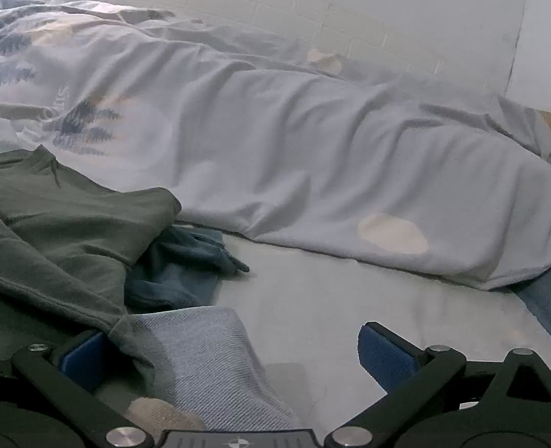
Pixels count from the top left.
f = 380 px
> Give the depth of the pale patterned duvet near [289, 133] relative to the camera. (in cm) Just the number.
57.3
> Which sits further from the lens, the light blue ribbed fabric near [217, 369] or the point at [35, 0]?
point at [35, 0]
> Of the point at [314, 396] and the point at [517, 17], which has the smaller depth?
point at [314, 396]
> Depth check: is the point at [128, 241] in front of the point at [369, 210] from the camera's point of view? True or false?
true
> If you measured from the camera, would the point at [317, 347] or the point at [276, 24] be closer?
point at [317, 347]
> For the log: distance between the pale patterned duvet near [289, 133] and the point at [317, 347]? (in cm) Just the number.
39.1
